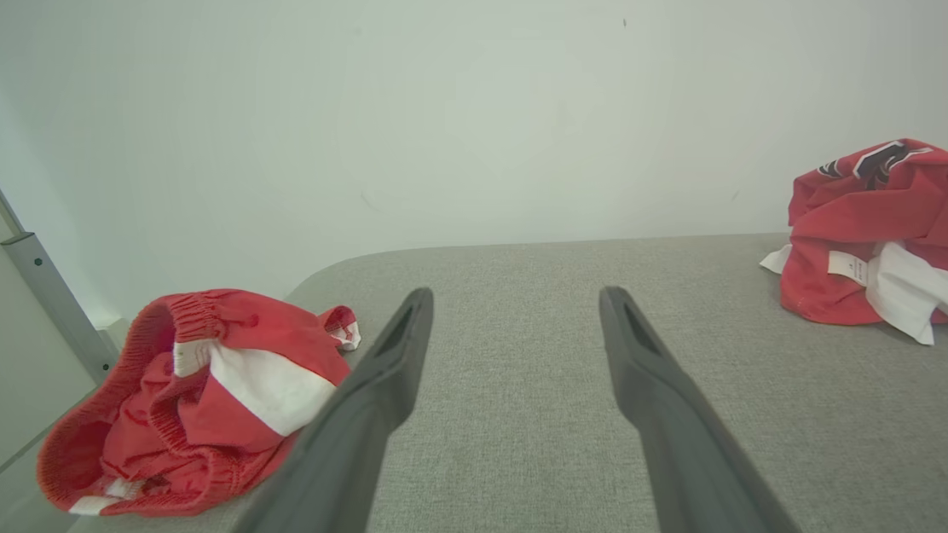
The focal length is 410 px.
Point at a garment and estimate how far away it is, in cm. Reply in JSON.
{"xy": [228, 373], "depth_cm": 24.1}
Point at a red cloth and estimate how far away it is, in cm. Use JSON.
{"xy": [898, 192], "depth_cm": 29.1}
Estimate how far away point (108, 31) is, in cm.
58.2
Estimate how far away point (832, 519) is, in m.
0.20
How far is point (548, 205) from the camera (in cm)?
67.2
